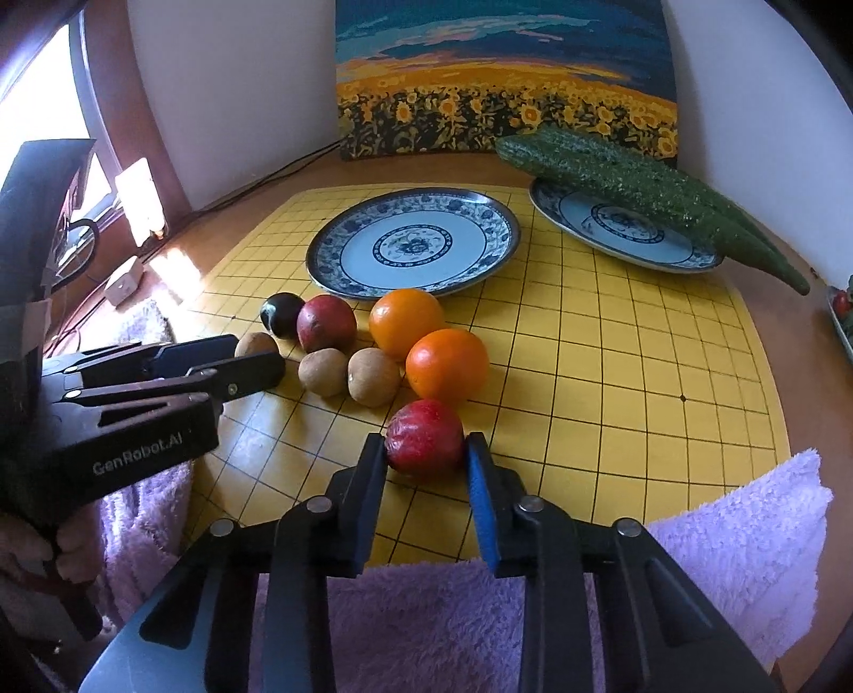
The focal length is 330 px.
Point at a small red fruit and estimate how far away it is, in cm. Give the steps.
Position in the image: (425, 437)
Edge pixels: (385, 438), (464, 438)
Apparent size = 464 - 385 = 79 px
Real size ≈ 2.6 cm
Distance = focal length × real size / apparent size = 330 × 2.6 / 79 = 10.9 cm
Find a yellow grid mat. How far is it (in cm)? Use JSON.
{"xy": [613, 373], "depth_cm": 14.3}
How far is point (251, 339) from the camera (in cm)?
15.3
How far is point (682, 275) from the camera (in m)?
0.182
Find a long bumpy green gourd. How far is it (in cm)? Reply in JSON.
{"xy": [640, 182], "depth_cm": 18.0}
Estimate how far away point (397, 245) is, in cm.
22.3
